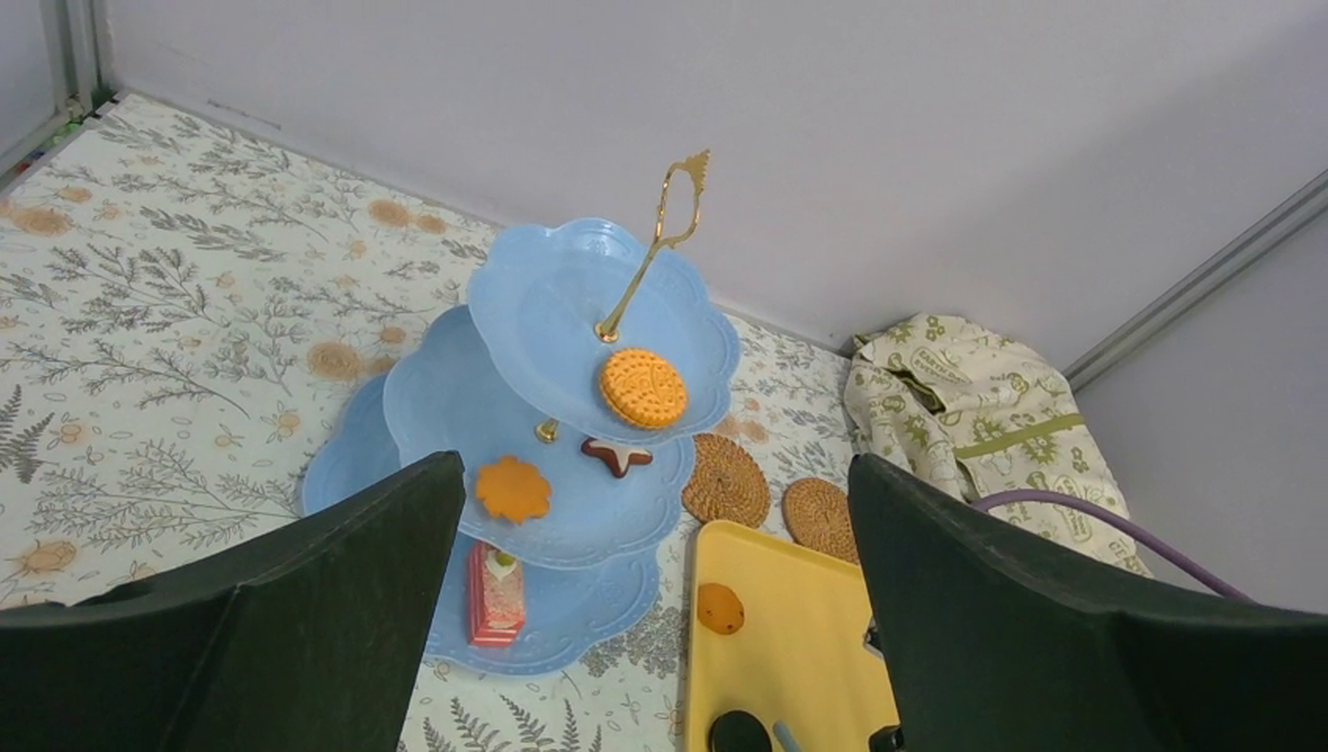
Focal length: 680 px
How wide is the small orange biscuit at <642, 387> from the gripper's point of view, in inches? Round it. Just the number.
2

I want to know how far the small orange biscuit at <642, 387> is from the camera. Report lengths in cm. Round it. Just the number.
35

